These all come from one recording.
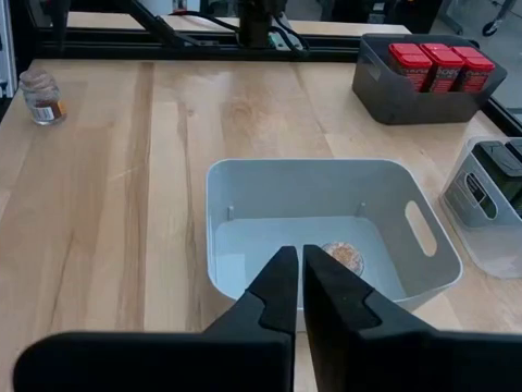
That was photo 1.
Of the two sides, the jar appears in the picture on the left.
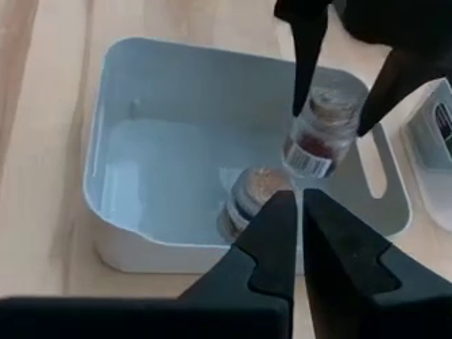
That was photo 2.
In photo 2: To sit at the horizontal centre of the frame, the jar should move left.
